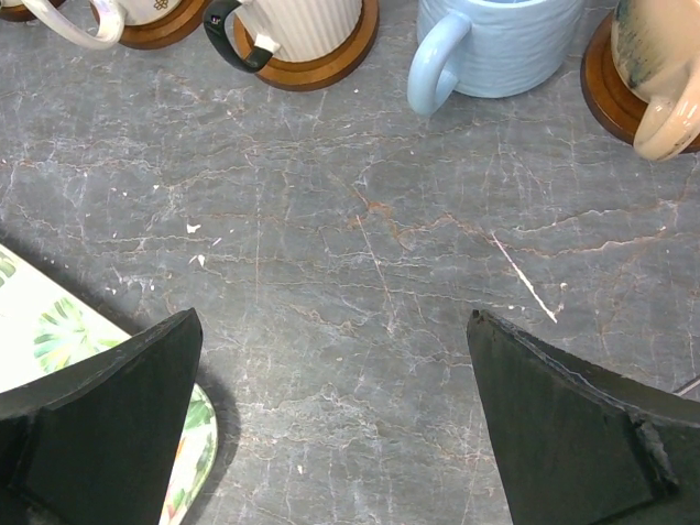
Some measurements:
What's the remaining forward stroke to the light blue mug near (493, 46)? ~0.181 m
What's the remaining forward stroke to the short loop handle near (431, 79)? ~0.164 m
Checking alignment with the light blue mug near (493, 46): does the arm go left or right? Right
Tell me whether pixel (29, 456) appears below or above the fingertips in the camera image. Below
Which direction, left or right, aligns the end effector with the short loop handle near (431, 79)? Right
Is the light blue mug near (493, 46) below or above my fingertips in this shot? Above
